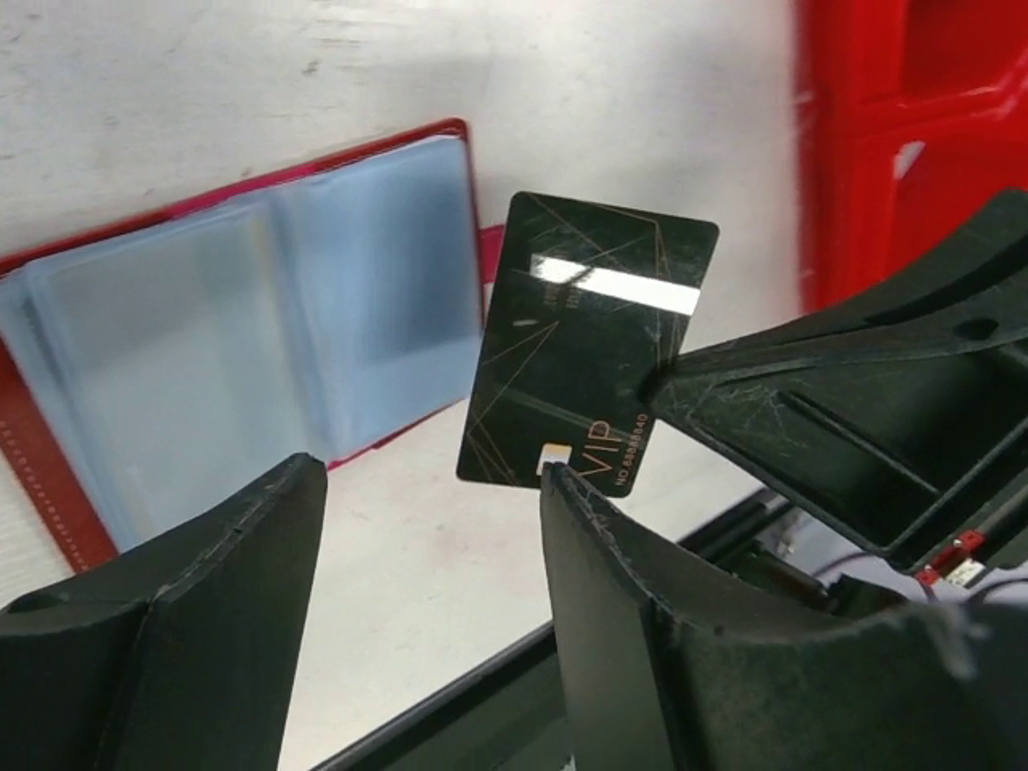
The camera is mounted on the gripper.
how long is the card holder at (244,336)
14.1 cm
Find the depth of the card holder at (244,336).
20.7 cm
